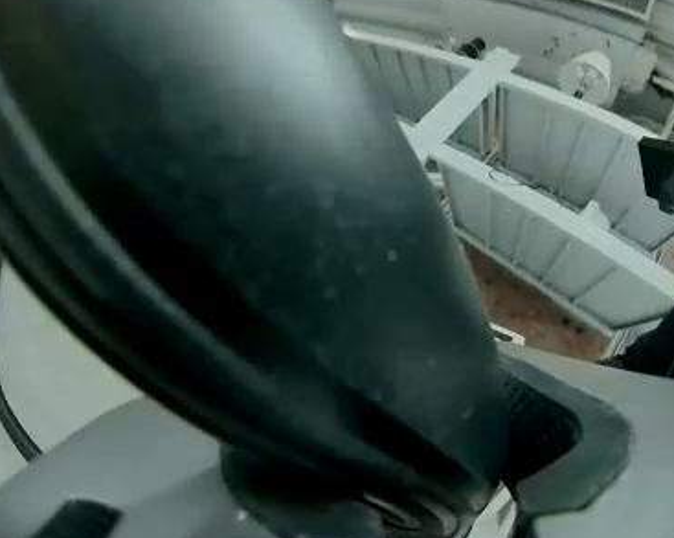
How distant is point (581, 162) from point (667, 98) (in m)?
0.806

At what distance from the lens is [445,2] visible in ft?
4.081

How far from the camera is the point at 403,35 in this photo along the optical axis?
7.213 feet

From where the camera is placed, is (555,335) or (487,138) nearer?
(555,335)

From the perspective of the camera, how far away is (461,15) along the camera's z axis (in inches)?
47.76

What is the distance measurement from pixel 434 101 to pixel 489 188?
867mm

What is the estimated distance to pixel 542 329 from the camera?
1038 mm

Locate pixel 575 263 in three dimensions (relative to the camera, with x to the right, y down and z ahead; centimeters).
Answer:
(74.6, 1.8, 68.1)

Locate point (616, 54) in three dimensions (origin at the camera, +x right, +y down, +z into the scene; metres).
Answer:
(1.318, -1.031, 0.638)

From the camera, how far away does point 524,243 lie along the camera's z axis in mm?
864

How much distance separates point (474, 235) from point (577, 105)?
75.7 centimetres

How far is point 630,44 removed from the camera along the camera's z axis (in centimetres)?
54.0

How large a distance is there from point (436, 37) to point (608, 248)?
8.328 feet

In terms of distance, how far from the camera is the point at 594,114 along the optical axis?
0.547 meters

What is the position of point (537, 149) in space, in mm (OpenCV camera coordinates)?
(869, -513, 933)

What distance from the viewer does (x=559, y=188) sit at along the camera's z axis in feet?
3.303

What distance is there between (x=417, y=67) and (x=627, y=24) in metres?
1.125

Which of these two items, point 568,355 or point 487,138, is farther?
point 487,138

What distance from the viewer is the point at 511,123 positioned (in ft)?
3.052

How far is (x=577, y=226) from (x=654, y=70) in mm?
1251
